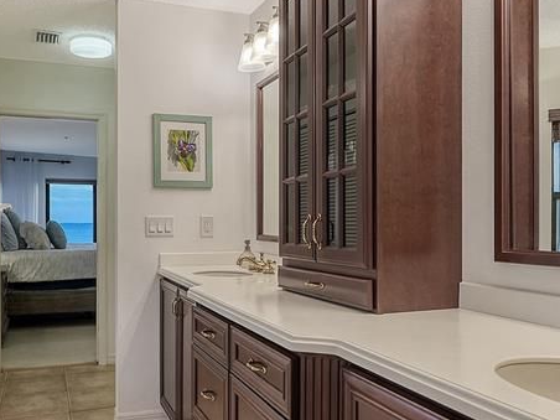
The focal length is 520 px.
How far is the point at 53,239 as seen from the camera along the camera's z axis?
7187 mm

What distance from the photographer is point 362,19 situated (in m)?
1.61

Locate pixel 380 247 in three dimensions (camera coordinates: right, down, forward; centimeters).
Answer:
(29, 11, 156)

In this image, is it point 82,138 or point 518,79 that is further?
point 82,138

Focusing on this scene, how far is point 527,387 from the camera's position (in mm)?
1077

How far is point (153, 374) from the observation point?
304cm

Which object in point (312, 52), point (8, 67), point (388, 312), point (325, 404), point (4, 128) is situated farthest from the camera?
point (4, 128)

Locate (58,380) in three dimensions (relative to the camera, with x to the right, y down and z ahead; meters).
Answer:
(-1.64, 1.26, 3.66)

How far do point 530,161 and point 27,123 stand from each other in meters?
6.35

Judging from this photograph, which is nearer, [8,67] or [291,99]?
[291,99]

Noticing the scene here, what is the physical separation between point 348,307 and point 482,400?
2.74ft

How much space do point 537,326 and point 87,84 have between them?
3753 mm

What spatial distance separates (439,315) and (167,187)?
6.54ft

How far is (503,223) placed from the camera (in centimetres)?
156

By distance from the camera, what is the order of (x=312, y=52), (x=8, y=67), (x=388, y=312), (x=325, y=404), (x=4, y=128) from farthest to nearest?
(x=4, y=128) > (x=8, y=67) > (x=312, y=52) > (x=388, y=312) > (x=325, y=404)

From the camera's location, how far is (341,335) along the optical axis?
1.24 m

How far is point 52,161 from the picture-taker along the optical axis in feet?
30.6

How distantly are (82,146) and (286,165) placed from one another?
23.4 ft

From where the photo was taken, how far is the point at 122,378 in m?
2.97

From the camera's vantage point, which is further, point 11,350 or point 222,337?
point 11,350

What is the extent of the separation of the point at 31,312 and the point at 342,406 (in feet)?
16.6

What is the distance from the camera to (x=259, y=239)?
3115mm

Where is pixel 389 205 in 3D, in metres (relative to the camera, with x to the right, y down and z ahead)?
(0.31, -0.01, 1.58)
